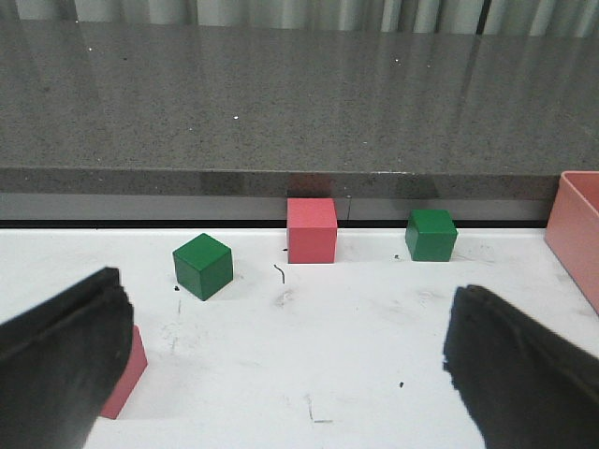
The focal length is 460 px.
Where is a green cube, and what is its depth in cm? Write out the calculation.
Pixel: (202, 261)
Endpoints: (180, 282), (228, 247)
Span in pixels = sqrt((228 - 180)^2 + (282 - 247)^2) = 59 px
Actual span: about 7.1 cm
Distance = focal length * actual span / span in pixels = 460 * 7.1 / 59 = 55.4 cm
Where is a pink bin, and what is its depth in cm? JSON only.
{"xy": [573, 226], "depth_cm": 56.4}
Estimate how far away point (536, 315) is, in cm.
52.5
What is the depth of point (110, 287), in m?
0.09
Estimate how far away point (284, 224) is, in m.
0.64
